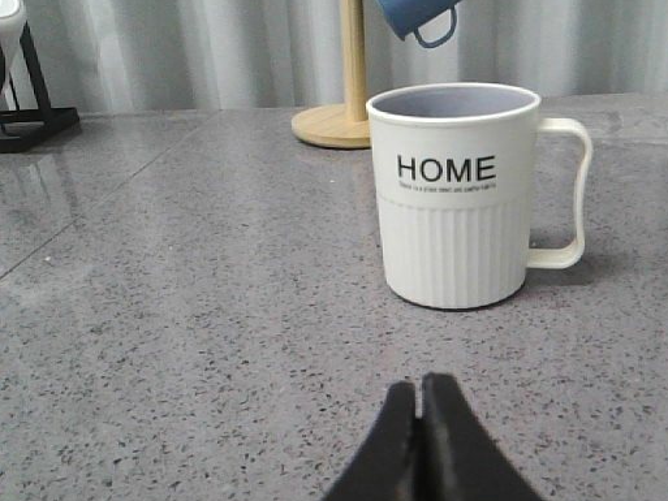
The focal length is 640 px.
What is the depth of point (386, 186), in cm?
30.9
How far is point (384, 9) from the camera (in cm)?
56.0
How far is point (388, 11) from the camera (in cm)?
55.9
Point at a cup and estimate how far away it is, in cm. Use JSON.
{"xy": [451, 142], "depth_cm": 28.2}
